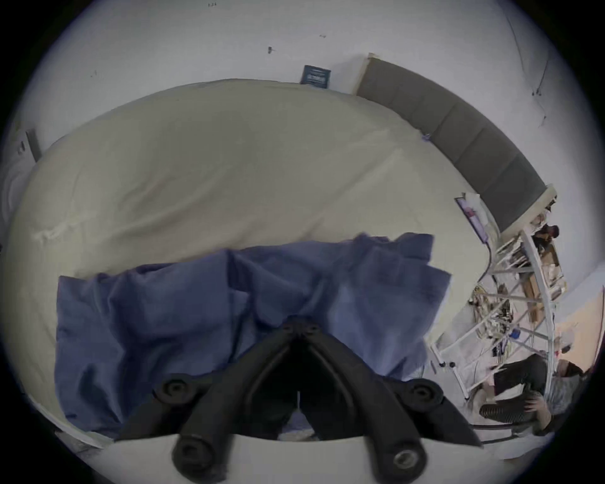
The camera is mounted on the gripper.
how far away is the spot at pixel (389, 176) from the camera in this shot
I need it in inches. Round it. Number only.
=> 13
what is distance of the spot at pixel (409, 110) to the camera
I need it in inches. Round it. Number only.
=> 23
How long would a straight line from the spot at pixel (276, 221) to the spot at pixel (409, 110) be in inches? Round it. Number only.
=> 35
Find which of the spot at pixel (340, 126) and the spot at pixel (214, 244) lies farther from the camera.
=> spot at pixel (340, 126)
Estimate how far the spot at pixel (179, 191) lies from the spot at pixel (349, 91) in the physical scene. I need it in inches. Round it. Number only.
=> 50
